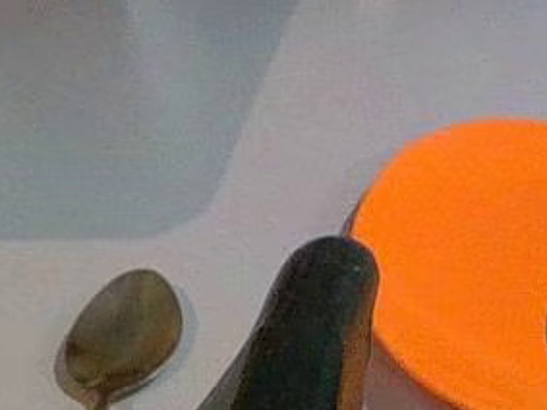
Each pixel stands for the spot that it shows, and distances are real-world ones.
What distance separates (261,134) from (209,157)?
1.51 inches

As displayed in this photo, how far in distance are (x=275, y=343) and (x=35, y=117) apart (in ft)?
1.54

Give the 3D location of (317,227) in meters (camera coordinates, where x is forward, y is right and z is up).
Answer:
(0.360, 0.021, -0.010)

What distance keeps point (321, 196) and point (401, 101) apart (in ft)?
0.41

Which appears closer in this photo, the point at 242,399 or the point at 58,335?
the point at 242,399

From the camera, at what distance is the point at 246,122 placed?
0.48 m

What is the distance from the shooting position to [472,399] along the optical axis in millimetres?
236

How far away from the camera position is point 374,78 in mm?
525

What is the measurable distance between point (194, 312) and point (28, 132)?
9.05 inches

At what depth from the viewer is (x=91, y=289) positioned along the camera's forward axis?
337mm

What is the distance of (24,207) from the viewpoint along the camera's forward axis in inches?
16.11

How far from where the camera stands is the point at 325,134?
1.483ft

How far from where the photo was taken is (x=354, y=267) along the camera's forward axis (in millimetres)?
92

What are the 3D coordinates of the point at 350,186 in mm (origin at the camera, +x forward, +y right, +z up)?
(391, 39, 9)

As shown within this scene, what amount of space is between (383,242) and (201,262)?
7.8 centimetres

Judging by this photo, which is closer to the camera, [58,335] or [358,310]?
[358,310]

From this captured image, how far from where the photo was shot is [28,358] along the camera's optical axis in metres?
0.30

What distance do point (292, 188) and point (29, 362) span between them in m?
0.15

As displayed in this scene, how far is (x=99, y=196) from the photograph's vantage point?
0.41 m

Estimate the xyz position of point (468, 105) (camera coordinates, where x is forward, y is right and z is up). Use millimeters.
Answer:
(471, 118, 60)
